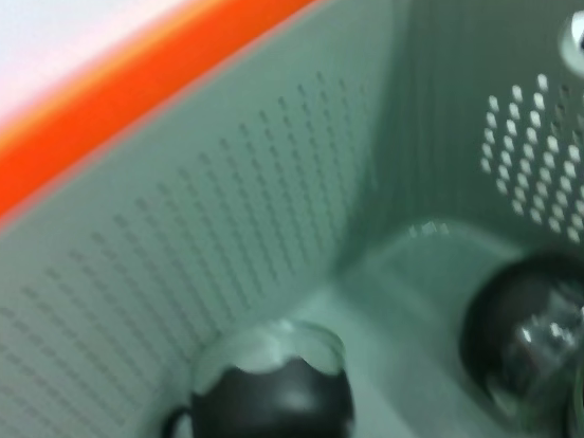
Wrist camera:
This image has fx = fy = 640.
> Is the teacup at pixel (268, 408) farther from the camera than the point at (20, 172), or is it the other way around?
The teacup at pixel (268, 408)
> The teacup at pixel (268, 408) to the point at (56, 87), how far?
Around 0.148 meters
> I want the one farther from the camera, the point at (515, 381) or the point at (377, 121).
The point at (377, 121)
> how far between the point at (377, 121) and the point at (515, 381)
Around 0.131 meters
